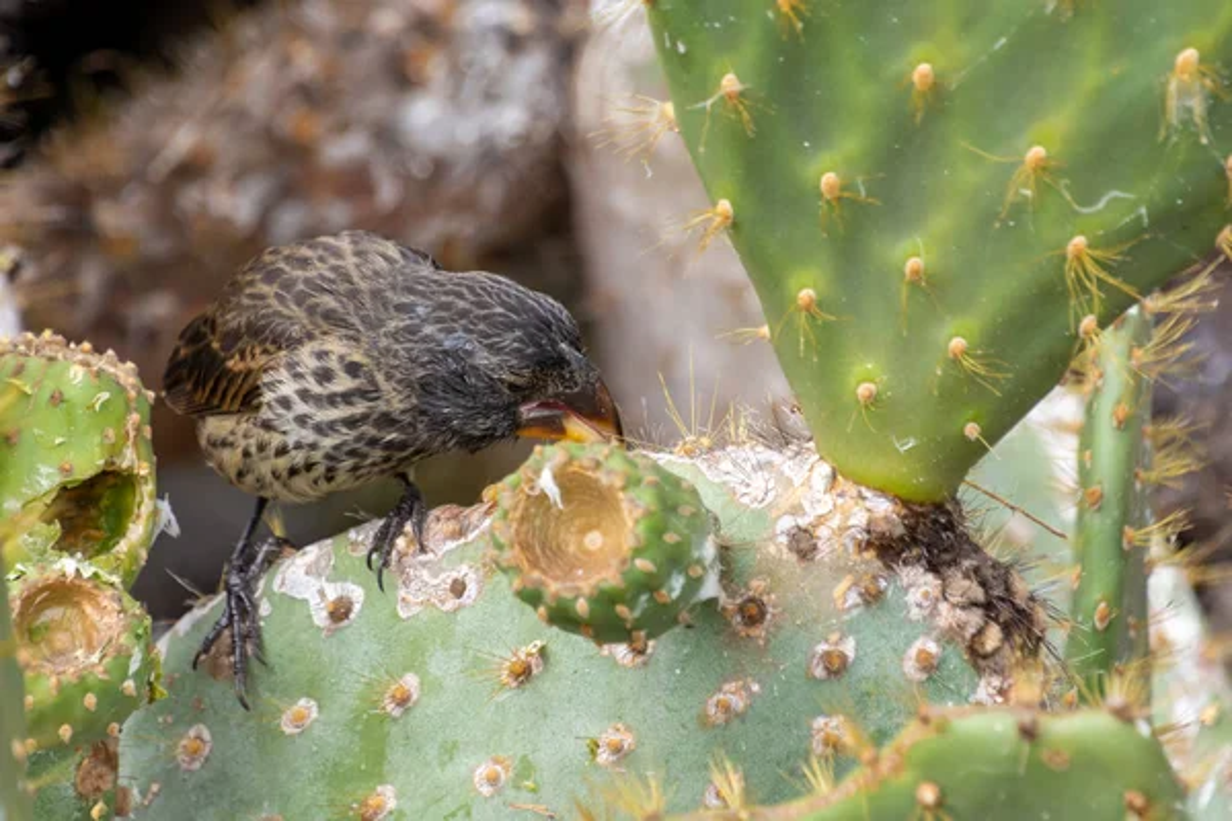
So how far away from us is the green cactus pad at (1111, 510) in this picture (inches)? 22.0 in, roughly.
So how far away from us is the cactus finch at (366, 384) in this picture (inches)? 24.8 in, roughly.
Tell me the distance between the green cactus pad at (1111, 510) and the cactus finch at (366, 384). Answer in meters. Looks like 0.194 m.
